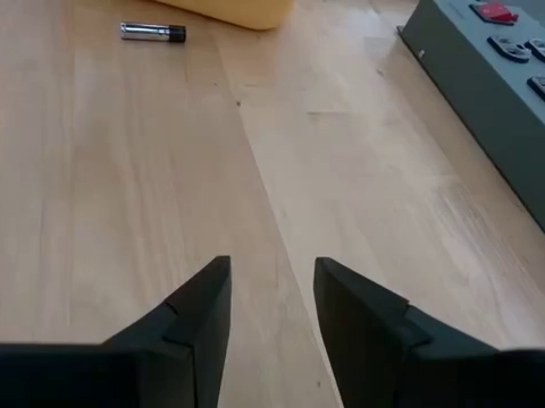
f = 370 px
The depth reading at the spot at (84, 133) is 180 millimeters.
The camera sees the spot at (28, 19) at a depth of 218 millimeters.
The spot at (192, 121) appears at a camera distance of 207 millimeters.
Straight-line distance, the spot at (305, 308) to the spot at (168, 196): 82 millimeters.
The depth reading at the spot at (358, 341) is 79 millimeters.
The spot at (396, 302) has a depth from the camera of 77 millimeters.
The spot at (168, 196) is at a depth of 173 millimeters.
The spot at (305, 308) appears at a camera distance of 161 millimeters.
